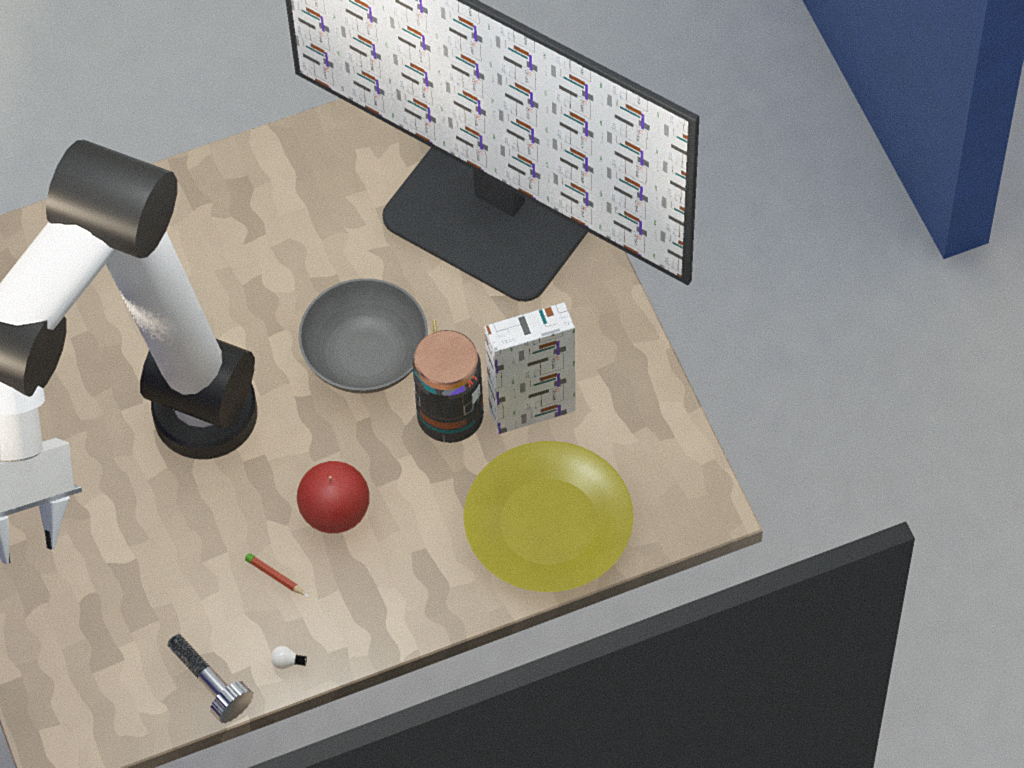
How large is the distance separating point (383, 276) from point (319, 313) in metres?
0.102

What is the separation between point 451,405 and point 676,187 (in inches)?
13.85

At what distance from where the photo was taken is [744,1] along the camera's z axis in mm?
5238

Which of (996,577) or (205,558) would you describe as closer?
(205,558)

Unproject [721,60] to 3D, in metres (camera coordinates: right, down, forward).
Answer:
(0.318, -0.491, 5.185)

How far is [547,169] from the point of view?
12.628 ft

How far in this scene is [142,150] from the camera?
512.7cm

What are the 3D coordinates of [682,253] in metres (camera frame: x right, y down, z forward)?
(0.191, -0.146, 3.820)

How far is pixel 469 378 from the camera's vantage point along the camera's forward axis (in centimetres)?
376.9

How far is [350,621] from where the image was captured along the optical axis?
12.364ft

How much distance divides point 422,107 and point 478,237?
183 mm

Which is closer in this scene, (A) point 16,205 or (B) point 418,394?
(B) point 418,394

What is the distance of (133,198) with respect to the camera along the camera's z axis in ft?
10.865

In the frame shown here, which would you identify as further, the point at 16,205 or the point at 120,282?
the point at 16,205

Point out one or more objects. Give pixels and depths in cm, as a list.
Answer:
- bulb (286, 658): 372.4 cm
- monitor (508, 138): 384.5 cm

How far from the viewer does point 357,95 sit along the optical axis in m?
3.976

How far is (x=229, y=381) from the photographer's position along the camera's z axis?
377.0 centimetres

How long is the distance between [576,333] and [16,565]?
2.272 feet
